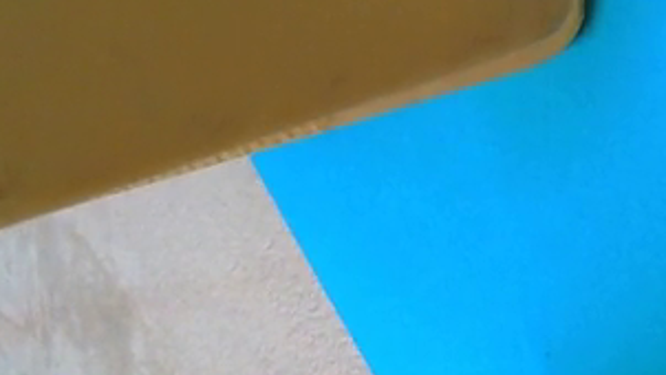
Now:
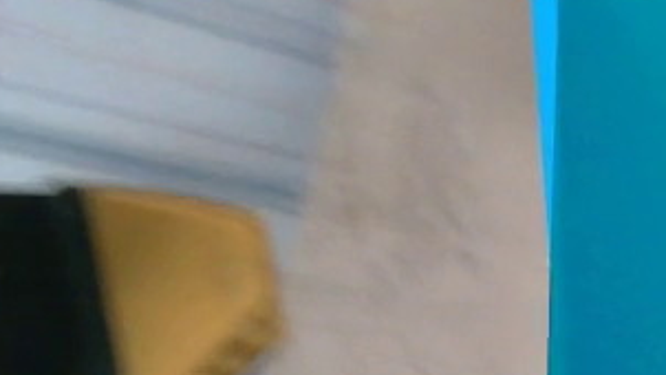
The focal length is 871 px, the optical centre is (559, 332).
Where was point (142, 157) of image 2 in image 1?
out of view
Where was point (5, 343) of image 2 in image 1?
out of view
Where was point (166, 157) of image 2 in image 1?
out of view
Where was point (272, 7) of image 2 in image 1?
out of view
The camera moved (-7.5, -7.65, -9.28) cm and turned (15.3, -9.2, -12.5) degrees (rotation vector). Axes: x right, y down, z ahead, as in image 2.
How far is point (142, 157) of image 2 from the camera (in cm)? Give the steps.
Match in image 1: out of view, so can't triangulate
Estimated depth ≈ 60.7 cm
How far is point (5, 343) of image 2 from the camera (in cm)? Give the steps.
Match in image 1: out of view, so can't triangulate
Estimated depth ≈ 20.9 cm
